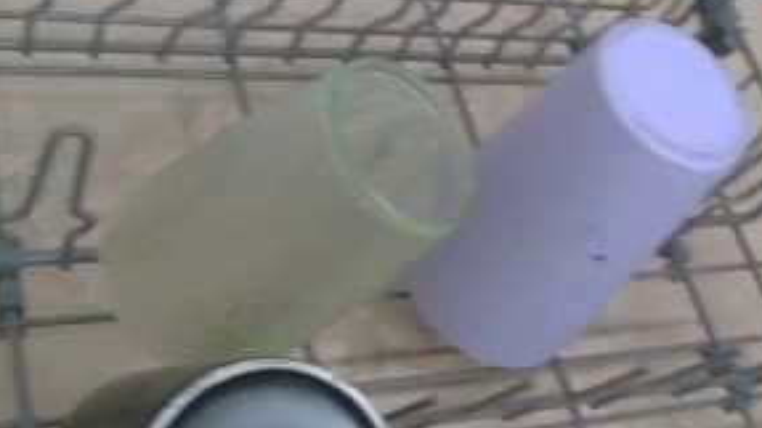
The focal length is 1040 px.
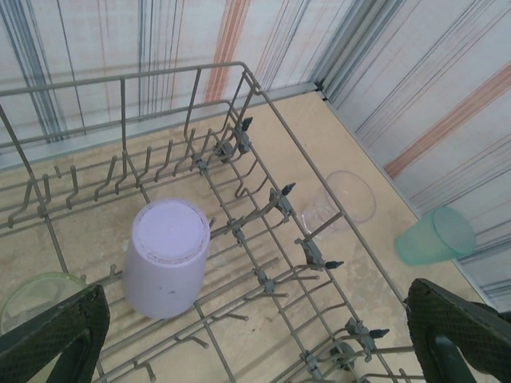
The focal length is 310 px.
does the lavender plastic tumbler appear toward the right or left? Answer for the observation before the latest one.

Right

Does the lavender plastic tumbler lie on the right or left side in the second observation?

Left

